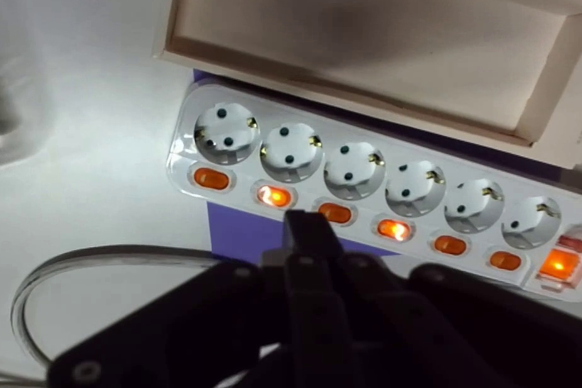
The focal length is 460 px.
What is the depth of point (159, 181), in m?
0.332
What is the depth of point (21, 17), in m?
0.290
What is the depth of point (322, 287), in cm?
11.1
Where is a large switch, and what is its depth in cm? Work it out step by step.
Location: (559, 265)
Edge pixels: (545, 259), (574, 271)
Apparent size = √((574 - 545)² + (271 - 259)²) = 31 px
True size ≈ 2.2 cm
Depth = focal length × true size / apparent size = 460 × 2.2 / 31 = 32.6 cm
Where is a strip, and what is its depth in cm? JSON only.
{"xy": [260, 175], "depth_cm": 29.5}
